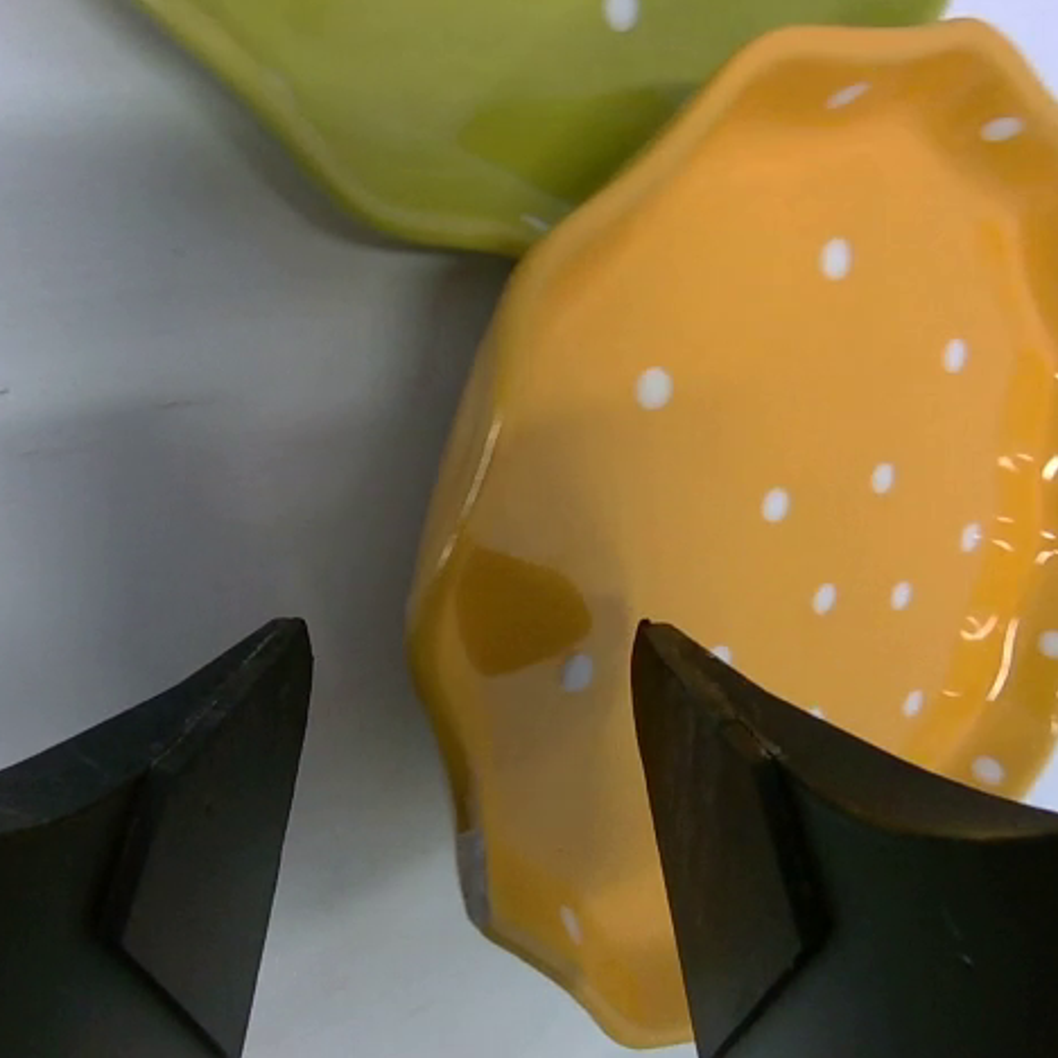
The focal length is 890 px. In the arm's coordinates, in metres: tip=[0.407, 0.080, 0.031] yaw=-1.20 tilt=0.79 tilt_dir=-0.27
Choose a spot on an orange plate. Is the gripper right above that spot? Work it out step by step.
Orange plate: at (803, 401)
Spot straight below the gripper: (396, 595)
Error right in the picture ≈ 0.076 m
Error up in the picture ≈ 0.035 m
Picture right, in the arm's axes = (cos(yaw), sin(yaw)) = (cos(-1.20), sin(-1.20)) = (0.362, -0.932)
Picture up, in the arm's axes = (-sin(yaw), cos(yaw)) = (0.932, 0.362)
Move = error right · picture right + error up · picture up = 0.076 · (0.362, -0.932) + 0.035 · (0.932, 0.362) = (0.060, -0.058) m
Goal = tip + move = (0.407, 0.080) + (0.060, -0.058) = (0.467, 0.022) m
Distance to move = √(0.060² + (-0.058)²) = 0.083 m
Lined up (within 0.02 m)? 0.083 ≥ 0.02, so no
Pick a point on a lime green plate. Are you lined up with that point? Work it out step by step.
Lime green plate: at (462, 107)
Spot straight below the gripper: (396, 595)
Error right in the picture ≈ 0.011 m
Error up in the picture ≈ 0.086 m
Picture right, in the arm's axes = (cos(yaw), sin(yaw)) = (cos(-1.20), sin(-1.20)) = (0.362, -0.932)
Picture up, in the arm's axes = (-sin(yaw), cos(yaw)) = (0.932, 0.362)
Move = error right · picture right + error up · picture up = 0.011 · (0.362, -0.932) + 0.086 · (0.932, 0.362) = (0.084, 0.021) m
Goal = tip + move = (0.407, 0.080) + (0.084, 0.021) = (0.491, 0.101) m
Distance to move = √(0.084² + 0.021²) = 0.087 m
Lined up (within 0.02 m)? 0.087 ≥ 0.02, so no
